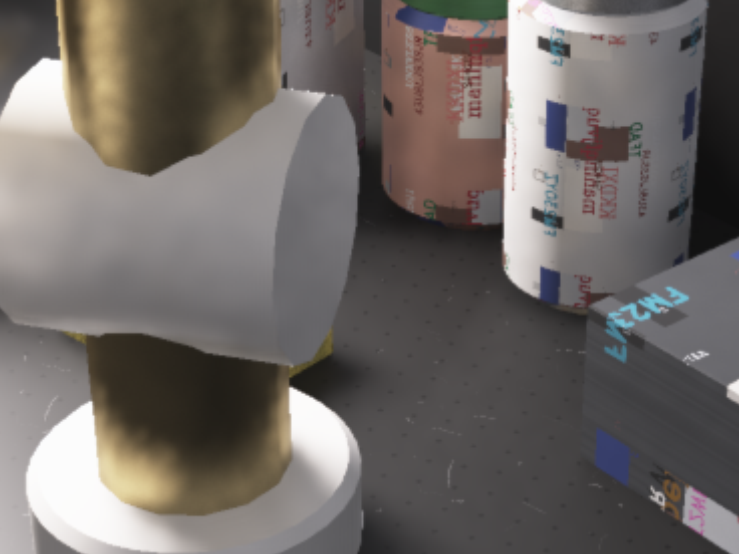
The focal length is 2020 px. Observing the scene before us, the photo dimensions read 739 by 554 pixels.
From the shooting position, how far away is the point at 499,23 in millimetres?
818

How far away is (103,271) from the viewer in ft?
1.925

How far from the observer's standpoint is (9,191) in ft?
1.933

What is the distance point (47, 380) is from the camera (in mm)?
771

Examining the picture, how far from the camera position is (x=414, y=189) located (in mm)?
863

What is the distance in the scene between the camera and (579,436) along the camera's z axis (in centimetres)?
73.4

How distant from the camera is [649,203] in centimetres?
77.8
